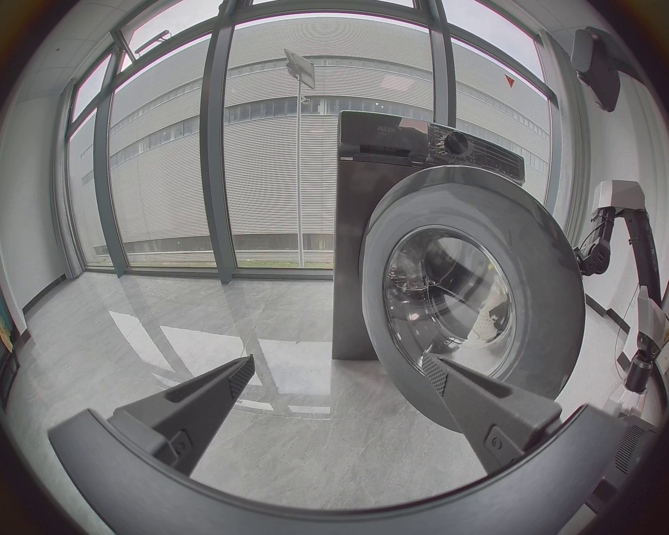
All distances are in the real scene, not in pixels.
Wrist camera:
Q1. Measure how far the point at x=292, y=278 and the point at x=295, y=311 are from each other. A rough figure will do. Reply in plain English.
A1. That's roughly 0.4 m.

Q2. How far is the point at x=196, y=242 away from the point at x=324, y=351? A rough figure will do. Reply in plain English.
A2. I get 1.3 m.

Q3. Work out how far the point at x=196, y=242 is from the camera's viewpoint. A rough figure will do. Reply in plain English.
A3. I'd say 1.2 m.

Q4. From the point at x=205, y=276, how far is the point at x=251, y=252? A rough figure will do. Reply in plain English.
A4. Somewhere around 0.5 m.

